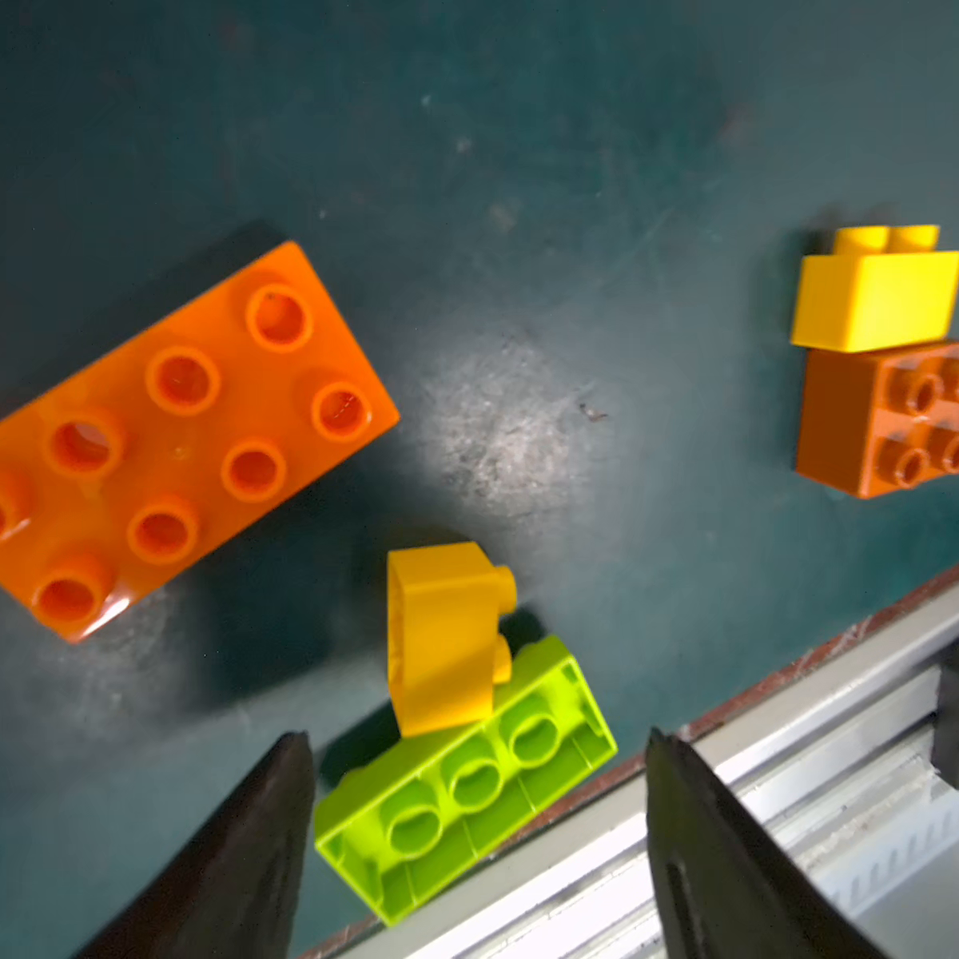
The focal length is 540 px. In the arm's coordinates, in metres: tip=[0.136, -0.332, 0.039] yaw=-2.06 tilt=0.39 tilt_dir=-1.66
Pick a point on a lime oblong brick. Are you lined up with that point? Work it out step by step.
Lime oblong brick: at (466, 781)
Going straight down, the gripper lands at: (463, 720)
Gap right in the image ≈ 0.002 m
Gap up in the image ≈ -0.018 m
Image right, in the arm's axes = (cos(yaw), sin(yaw)) = (cos(-2.06), sin(-2.06)) = (-0.470, -0.883)
Image up, in the arm's axes = (-sin(yaw), cos(yaw)) = (0.883, -0.470)
Move = gap right × image right + gap up × image up = 0.002 × (-0.470, -0.883) + (-0.018) × (0.883, -0.470) = (-0.017, 0.007) m
Target = tip + move = (0.136, -0.332) + (-0.017, 0.007) = (0.119, -0.325) m
Distance to move = √((-0.017)² + 0.007²) = 0.018 m
Lined up (within 0.02 m)? 0.018 < 0.02, so yes
